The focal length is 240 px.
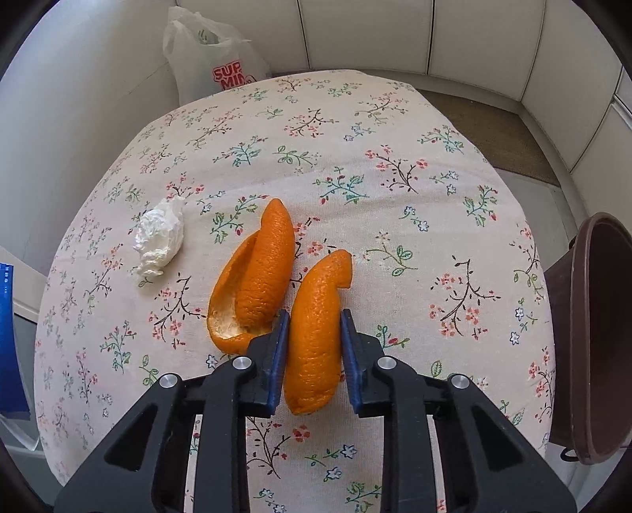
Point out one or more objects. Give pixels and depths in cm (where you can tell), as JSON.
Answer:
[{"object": "crumpled white tissue", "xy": [160, 236], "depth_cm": 16.1}, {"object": "white plastic shopping bag", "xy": [205, 66], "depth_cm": 47.0}, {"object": "brown bin", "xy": [596, 336]}, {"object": "table", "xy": [354, 158], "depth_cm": 19.5}]

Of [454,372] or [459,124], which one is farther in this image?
[459,124]

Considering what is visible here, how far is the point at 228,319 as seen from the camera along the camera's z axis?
0.422 feet

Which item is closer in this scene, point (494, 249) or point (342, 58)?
point (494, 249)

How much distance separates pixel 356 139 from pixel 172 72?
2.411 feet

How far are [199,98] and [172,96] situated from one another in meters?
0.111

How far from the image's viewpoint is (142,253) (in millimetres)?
158

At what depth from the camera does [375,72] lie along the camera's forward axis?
642 millimetres

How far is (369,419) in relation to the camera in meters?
0.114

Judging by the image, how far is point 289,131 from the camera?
0.735ft

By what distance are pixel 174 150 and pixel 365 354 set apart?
30.6 cm

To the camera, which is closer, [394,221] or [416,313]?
[416,313]

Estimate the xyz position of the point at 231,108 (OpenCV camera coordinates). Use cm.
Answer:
(-11.4, -20.1, 26.9)

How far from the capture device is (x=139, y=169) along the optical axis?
0.248 meters

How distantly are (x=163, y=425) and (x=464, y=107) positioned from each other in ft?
3.243

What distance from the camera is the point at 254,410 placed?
2.52 inches

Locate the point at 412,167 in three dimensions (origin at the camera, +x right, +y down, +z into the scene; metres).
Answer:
(0.081, -0.076, 0.184)

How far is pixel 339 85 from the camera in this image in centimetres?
26.1
